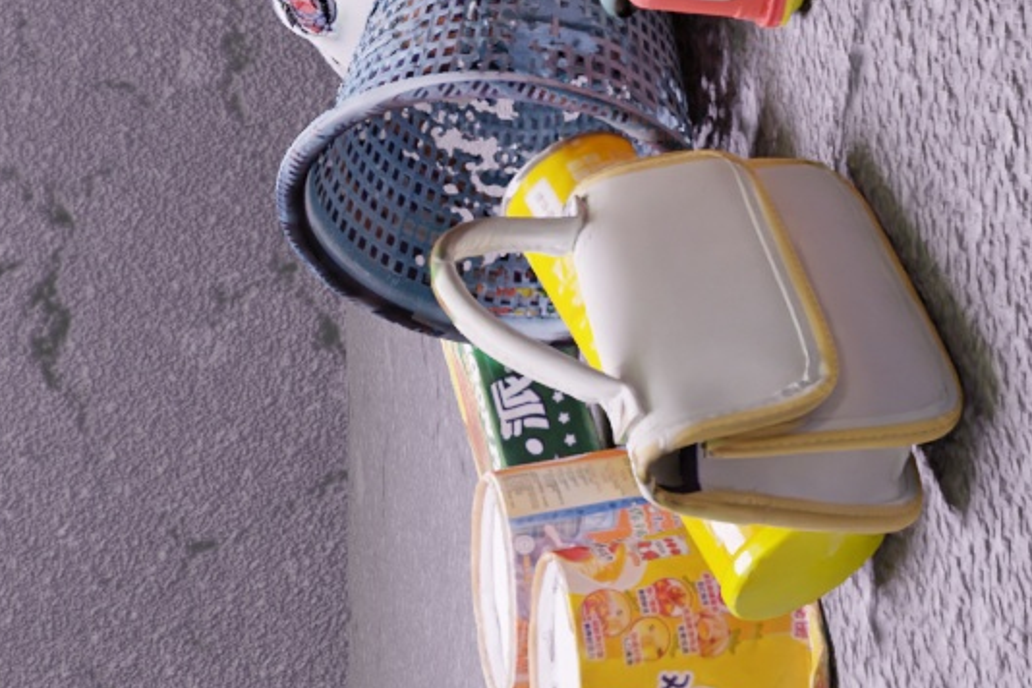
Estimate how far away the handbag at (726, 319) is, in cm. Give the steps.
Opposite edges: (455, 326), (935, 326)
Actual size ~ 17.8 cm
Size in pixels = 935 - 455 = 480 px
Focal length ~ 1770 px
Distance from the camera = focal length * actual size / size in pixels = 1770 * 17.8 / 480 = 65.6 cm
